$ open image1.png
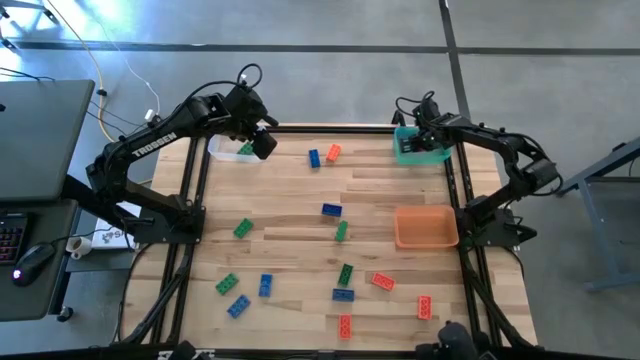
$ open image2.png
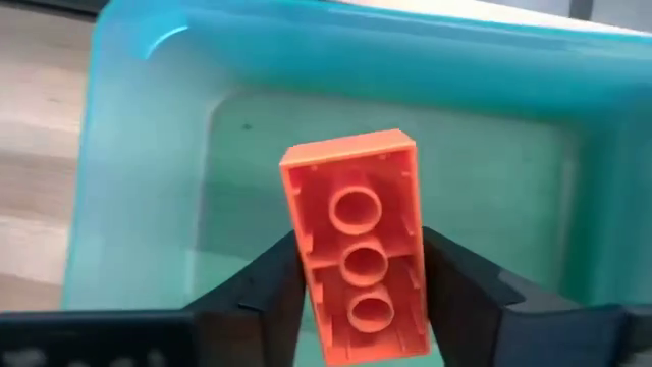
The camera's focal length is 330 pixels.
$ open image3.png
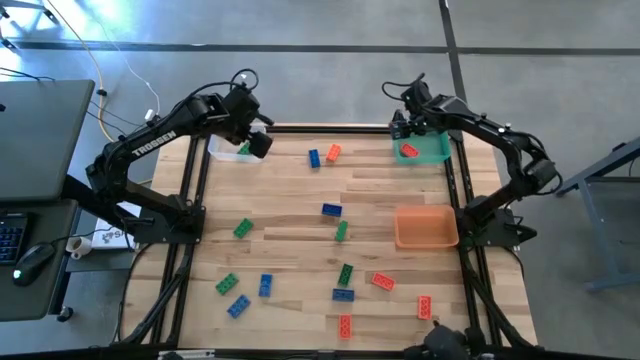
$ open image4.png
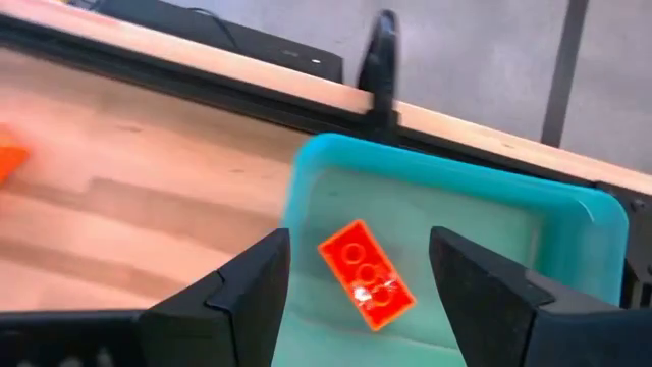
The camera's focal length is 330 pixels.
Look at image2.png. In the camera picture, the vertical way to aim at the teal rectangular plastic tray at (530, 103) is up.
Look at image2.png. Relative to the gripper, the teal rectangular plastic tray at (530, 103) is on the right.
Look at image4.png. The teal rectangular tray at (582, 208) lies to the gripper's right.
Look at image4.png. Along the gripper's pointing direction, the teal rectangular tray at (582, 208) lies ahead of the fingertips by 8.8 cm.
